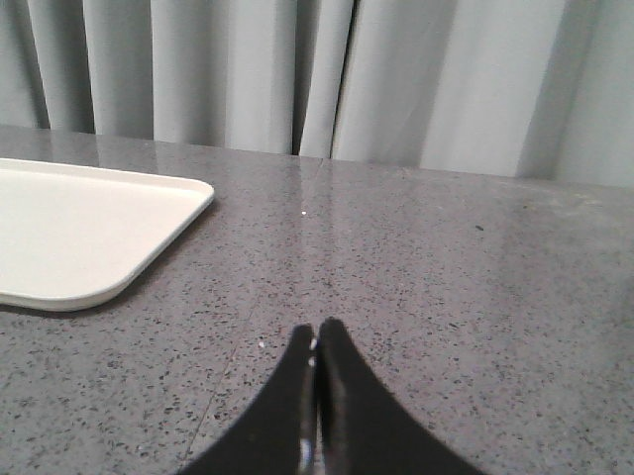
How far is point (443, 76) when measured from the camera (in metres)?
0.625

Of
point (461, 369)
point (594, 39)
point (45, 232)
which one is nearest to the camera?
point (461, 369)

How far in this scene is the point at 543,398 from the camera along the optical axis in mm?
247

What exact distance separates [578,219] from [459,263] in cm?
19.4

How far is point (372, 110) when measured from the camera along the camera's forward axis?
61.9 centimetres

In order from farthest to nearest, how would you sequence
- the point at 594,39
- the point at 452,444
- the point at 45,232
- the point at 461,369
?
1. the point at 594,39
2. the point at 45,232
3. the point at 461,369
4. the point at 452,444

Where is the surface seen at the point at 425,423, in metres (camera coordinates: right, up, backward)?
(0.051, -0.090, -0.225)

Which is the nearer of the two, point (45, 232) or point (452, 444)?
point (452, 444)

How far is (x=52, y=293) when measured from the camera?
11.71 inches

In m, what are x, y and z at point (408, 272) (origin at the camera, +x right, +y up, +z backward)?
(0.070, -0.034, -0.361)

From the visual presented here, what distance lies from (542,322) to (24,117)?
2.274ft

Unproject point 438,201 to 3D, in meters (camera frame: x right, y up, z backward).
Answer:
(0.131, 0.026, -0.513)

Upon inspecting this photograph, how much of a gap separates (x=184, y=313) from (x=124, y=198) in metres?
0.198

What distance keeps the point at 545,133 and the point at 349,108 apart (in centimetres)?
24.5

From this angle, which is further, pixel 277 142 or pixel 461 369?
pixel 277 142

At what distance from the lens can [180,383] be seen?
0.779 ft

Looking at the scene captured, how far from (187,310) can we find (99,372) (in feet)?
0.213

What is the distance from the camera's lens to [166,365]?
0.249 m

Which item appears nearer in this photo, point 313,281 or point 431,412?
point 431,412

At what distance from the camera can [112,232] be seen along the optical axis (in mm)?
381

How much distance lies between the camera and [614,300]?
34.4cm

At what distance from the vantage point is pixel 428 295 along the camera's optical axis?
0.332 meters

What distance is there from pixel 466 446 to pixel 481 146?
0.484 metres
